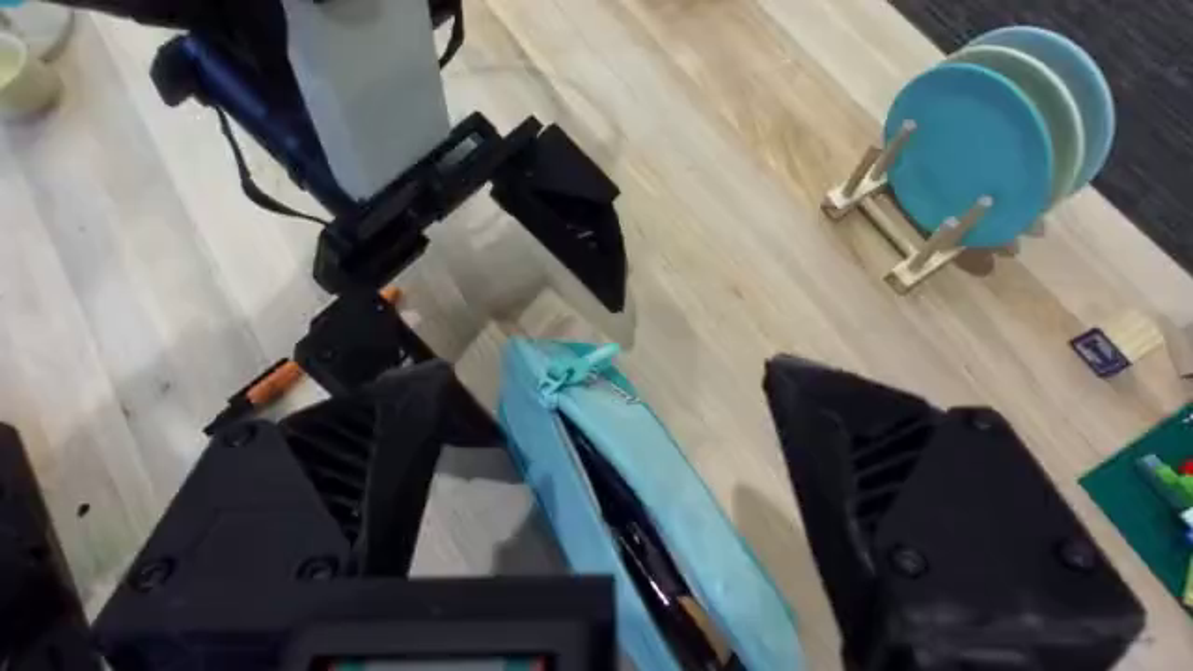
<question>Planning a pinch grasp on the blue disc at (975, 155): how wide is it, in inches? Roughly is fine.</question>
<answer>4in</answer>
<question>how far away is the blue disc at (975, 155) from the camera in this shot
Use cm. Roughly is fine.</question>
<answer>40cm</answer>
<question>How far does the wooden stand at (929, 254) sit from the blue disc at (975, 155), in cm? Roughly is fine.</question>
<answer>6cm</answer>
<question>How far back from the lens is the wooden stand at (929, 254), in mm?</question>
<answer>425mm</answer>
